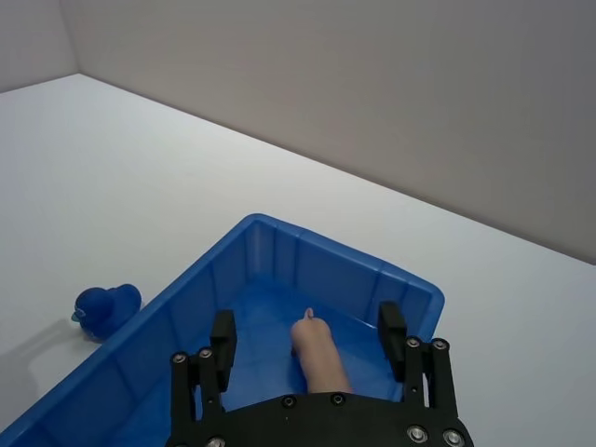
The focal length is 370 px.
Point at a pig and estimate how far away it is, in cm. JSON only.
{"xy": [313, 345], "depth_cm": 25.3}
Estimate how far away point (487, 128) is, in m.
0.40
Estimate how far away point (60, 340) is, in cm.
30.4
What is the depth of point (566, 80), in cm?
33.9
